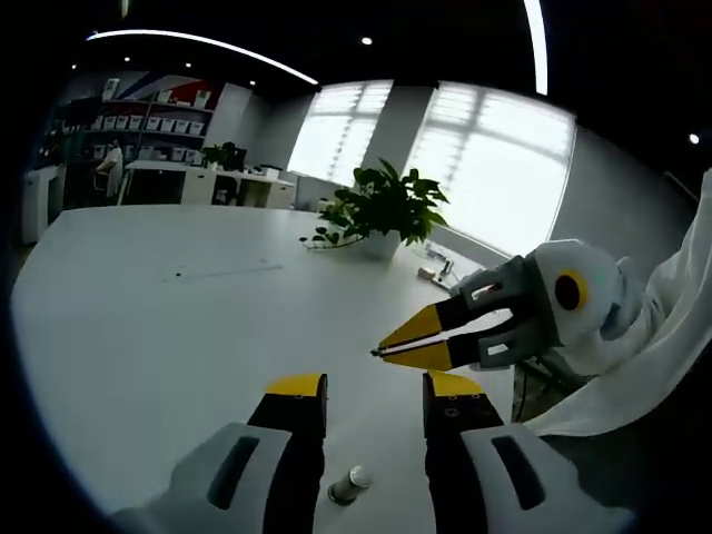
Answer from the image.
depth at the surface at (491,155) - 2.03 metres
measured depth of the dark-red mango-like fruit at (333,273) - can't see any dark-red mango-like fruit
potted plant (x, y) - (384,210)
